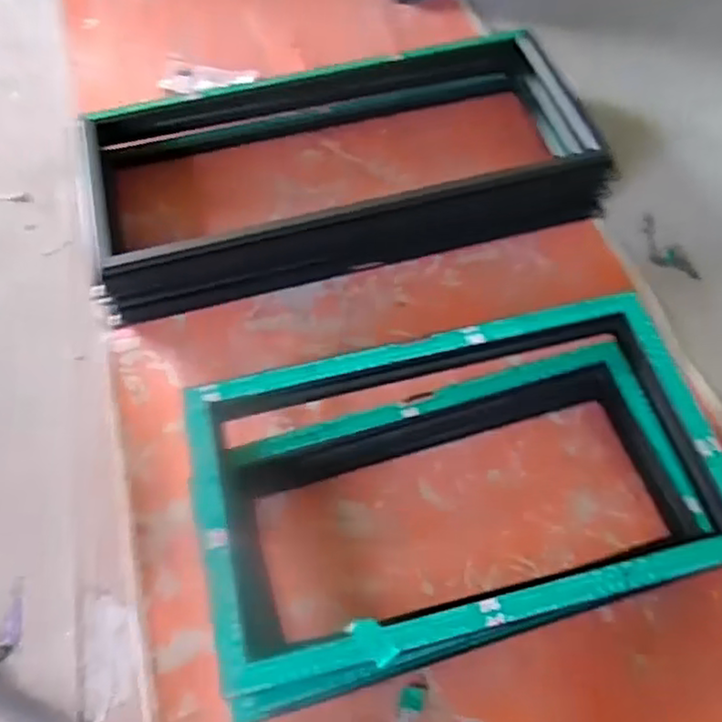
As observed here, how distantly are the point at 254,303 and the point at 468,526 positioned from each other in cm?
75.3

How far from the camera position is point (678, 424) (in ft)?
4.553

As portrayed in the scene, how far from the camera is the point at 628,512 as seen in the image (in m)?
1.482

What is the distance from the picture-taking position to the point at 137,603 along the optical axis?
1368mm

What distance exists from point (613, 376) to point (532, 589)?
51.7 cm

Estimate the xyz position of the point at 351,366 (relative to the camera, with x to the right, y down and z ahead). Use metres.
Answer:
(-0.019, 0.012, 1.384)

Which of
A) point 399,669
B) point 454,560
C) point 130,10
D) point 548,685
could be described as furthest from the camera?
point 130,10

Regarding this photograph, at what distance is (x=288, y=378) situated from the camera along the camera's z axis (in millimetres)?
1377

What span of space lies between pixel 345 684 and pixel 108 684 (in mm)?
480

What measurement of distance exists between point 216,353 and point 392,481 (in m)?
0.539

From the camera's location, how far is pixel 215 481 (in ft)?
4.308

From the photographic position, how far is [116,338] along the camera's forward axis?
1.626m

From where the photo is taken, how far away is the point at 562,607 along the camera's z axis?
1.216m

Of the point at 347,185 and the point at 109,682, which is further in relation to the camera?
the point at 347,185

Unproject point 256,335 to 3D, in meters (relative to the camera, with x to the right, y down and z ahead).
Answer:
(-0.258, -0.062, 1.704)

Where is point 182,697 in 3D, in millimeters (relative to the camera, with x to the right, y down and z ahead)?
(-331, 625, 1279)

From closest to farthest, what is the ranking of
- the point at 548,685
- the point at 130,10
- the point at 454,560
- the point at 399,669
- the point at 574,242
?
the point at 399,669 < the point at 548,685 < the point at 454,560 < the point at 574,242 < the point at 130,10

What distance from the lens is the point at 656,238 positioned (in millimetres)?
1816

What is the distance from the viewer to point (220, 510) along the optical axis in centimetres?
130.4

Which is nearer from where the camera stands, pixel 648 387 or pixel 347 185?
pixel 648 387

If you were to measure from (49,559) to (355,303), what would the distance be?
895mm

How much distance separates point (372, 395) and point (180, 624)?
0.628 m
